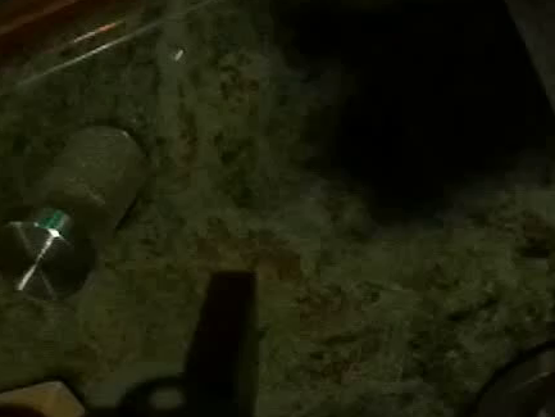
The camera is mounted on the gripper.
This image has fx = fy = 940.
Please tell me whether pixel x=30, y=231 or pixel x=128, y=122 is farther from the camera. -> Pixel x=128, y=122 lies farther out.
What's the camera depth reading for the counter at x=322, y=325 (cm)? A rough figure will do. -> Estimated at 53 cm.
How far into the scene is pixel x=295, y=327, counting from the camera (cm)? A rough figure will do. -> Approximately 53 cm.
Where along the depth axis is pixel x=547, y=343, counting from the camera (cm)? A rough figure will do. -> Depth: 50 cm.
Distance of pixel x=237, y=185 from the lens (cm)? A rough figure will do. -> Estimated at 48 cm.
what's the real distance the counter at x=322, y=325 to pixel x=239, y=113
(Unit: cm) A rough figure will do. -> It comes to 14 cm.
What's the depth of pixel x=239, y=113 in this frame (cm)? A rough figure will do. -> I'd say 46 cm.
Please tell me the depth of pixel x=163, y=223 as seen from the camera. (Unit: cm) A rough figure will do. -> Pixel x=163, y=223 sits about 51 cm away.
